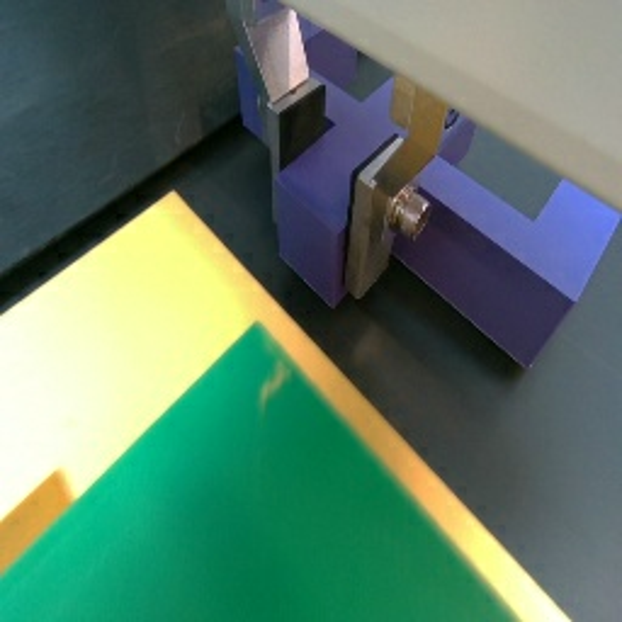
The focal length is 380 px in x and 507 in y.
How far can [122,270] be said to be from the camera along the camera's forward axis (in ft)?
0.297

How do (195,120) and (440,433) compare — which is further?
(195,120)

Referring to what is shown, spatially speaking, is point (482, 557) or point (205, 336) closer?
point (482, 557)

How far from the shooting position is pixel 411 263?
14.8cm

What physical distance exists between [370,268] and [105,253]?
0.081 meters

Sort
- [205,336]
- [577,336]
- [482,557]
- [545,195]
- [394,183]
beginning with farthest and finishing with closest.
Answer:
[545,195] > [577,336] > [394,183] > [205,336] > [482,557]

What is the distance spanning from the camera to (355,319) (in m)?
0.151

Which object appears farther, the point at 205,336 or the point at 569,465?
the point at 569,465

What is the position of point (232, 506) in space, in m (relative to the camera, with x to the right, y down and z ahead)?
(-0.007, 0.015, 0.038)

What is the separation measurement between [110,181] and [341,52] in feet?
0.413

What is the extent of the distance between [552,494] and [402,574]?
0.110 meters

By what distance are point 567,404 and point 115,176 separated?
0.646ft

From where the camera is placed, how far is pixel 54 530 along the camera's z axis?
1.48 inches

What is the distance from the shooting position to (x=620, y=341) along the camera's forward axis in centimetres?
14.3

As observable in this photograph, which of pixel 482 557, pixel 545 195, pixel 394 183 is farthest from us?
pixel 545 195

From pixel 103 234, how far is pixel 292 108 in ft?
0.347

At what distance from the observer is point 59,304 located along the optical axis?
0.086m

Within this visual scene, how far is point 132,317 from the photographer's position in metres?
0.084

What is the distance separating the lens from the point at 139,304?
0.086 m

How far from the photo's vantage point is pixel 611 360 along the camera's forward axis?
13.9 cm

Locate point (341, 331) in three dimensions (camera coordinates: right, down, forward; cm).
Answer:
(1.5, 0.5, 14.8)

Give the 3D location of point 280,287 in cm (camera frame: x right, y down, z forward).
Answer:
(-1.0, -0.8, 15.9)

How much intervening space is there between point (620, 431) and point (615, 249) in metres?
0.071
